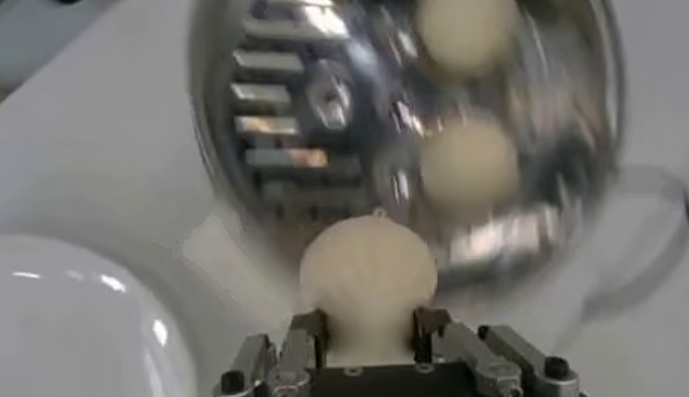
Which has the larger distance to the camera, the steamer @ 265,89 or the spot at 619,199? The spot at 619,199.
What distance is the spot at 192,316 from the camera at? ~49 cm.
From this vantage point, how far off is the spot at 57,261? ~44 cm.
